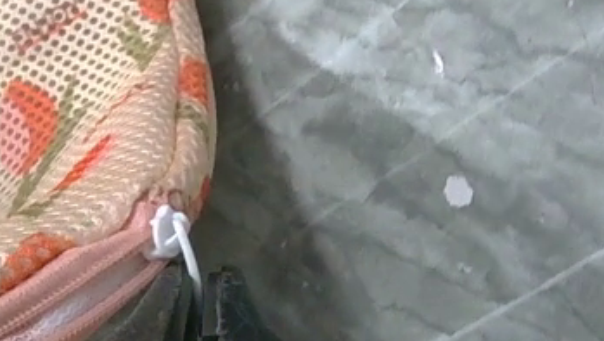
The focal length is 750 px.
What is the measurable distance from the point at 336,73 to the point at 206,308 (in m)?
0.095

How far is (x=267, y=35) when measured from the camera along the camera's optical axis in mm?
212

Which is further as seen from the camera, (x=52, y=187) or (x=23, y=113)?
(x=23, y=113)

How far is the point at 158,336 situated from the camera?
0.100 meters

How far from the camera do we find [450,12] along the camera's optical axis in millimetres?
178

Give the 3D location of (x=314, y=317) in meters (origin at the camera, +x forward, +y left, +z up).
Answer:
(0.193, -0.003, -0.038)

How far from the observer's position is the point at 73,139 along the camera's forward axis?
193mm

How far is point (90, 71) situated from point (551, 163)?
118 millimetres

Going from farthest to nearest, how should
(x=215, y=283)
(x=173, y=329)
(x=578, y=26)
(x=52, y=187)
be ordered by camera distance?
(x=52, y=187) > (x=578, y=26) > (x=215, y=283) > (x=173, y=329)

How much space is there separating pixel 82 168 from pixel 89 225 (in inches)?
1.00

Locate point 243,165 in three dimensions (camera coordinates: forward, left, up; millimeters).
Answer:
(213, 17, 1)

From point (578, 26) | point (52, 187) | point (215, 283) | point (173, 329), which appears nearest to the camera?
point (173, 329)

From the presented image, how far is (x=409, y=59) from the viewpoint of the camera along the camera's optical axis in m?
0.183

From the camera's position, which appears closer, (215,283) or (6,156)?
(215,283)

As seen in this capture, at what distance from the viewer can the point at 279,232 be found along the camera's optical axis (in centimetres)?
20.3

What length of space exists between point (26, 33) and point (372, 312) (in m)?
0.122

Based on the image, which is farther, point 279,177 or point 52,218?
point 279,177

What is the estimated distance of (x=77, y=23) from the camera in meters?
0.203

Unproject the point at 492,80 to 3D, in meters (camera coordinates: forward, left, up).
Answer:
(0.170, -0.041, 0.020)

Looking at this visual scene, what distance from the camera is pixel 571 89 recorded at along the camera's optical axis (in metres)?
0.159

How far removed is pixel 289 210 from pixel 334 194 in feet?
0.050

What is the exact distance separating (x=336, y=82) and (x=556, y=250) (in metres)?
0.069

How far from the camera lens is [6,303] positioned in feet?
0.480
